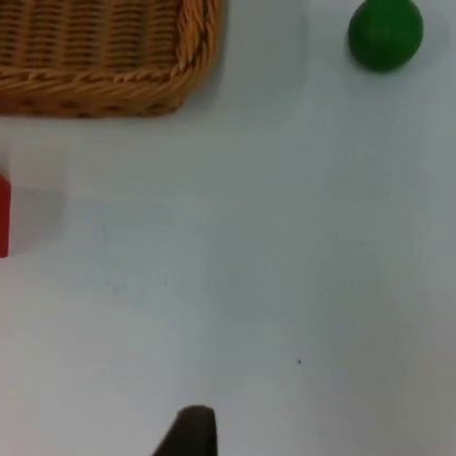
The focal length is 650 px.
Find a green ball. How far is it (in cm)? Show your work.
Location: (385, 32)
Endpoints: (347, 36), (422, 36)
Size in pixels = 422 - 347 = 75 px
Physical size ≈ 4.3 cm
Distance from the camera = focal length × physical size / size in pixels = 650 × 4.3 / 75 = 37.3 cm
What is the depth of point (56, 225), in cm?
39.0
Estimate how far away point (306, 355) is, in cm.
36.0
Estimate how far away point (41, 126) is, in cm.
41.0
